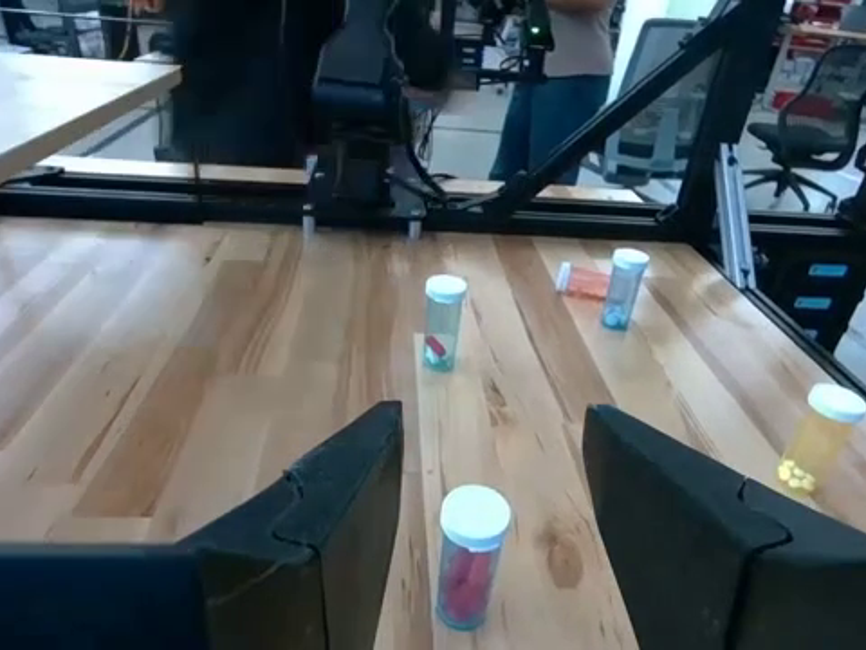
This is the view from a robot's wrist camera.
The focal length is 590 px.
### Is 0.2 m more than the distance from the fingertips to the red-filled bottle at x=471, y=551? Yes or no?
Yes

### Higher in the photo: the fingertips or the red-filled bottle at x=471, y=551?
The fingertips

